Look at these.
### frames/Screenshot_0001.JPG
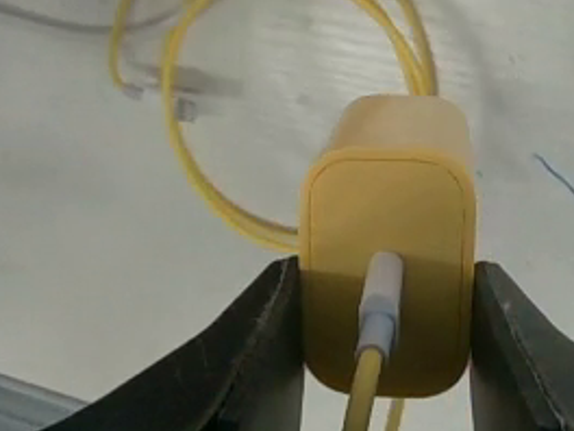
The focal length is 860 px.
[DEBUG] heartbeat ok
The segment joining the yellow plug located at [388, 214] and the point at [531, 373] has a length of 4 cm.
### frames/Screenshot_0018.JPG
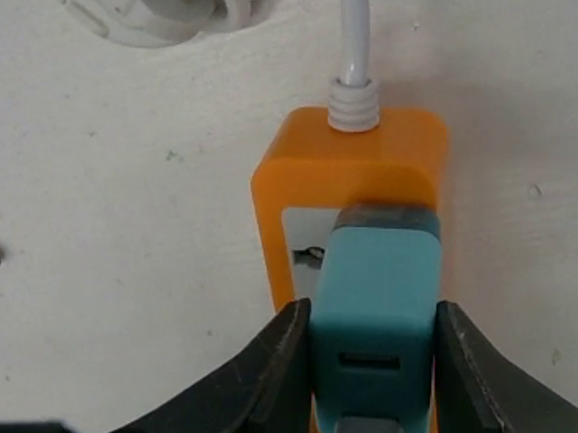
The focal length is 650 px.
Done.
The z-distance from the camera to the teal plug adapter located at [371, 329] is 13 cm.
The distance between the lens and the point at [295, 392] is 9 cm.
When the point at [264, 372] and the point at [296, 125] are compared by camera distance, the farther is the point at [296, 125].
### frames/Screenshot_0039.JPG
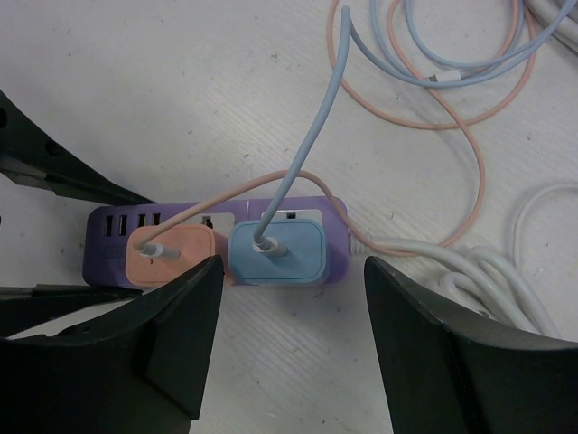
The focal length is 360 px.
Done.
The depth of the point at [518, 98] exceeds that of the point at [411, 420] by 12 cm.
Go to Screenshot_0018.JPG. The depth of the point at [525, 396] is 9 cm.
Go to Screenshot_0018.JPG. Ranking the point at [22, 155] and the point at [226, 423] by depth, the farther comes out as the point at [22, 155].
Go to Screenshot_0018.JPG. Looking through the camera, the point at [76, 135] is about 26 cm away.
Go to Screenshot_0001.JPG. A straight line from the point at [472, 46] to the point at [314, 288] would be 13 cm long.
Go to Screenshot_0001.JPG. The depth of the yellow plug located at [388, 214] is 13 cm.
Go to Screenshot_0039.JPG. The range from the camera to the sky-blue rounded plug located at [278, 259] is 14 cm.
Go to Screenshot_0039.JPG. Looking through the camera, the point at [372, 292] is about 14 cm away.
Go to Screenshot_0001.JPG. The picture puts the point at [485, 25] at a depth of 24 cm.
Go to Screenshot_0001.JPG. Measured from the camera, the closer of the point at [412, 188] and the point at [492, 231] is the point at [412, 188].
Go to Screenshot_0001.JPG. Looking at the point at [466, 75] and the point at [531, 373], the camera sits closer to the point at [531, 373].
